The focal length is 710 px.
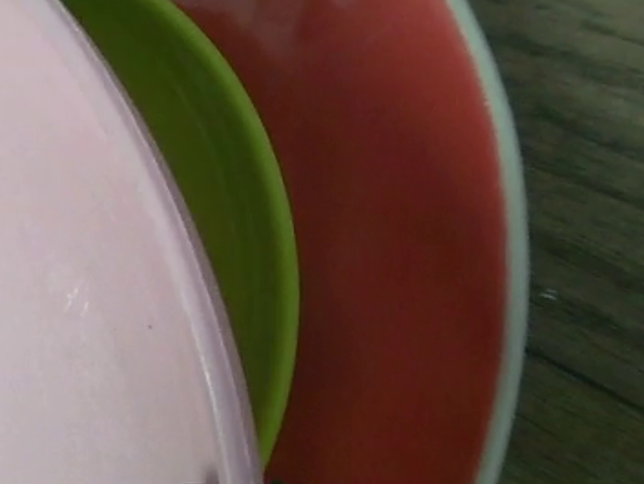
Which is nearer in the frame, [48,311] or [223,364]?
[223,364]

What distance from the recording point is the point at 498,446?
4.54 inches

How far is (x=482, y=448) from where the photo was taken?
0.379 ft

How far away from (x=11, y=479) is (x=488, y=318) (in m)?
0.083

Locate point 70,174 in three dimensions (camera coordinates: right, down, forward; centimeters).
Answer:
(-3.7, -1.0, 10.1)

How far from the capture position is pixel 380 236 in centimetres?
13.0

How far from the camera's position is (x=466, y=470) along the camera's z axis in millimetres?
116

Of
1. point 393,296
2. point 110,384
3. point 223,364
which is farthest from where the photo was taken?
point 393,296

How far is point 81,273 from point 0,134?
1.00 inches

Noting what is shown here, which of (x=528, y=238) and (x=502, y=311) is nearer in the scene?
(x=502, y=311)

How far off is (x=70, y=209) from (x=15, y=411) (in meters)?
0.037

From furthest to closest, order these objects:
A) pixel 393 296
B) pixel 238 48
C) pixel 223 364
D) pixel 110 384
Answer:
pixel 238 48 > pixel 393 296 > pixel 110 384 > pixel 223 364

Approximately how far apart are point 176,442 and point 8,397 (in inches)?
1.38

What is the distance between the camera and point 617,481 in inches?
5.81

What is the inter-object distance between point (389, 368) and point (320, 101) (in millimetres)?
52

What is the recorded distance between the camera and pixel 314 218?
138mm

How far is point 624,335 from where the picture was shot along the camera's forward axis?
0.151 metres

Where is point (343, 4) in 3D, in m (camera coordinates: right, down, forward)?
(0.004, -0.044, 0.135)

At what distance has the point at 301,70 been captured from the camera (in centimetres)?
14.0

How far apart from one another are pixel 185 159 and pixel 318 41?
1.37 inches

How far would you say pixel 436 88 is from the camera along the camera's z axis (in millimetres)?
126

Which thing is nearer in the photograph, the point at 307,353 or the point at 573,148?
the point at 307,353

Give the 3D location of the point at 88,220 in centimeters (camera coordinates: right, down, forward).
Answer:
(-3.4, -0.3, 10.1)
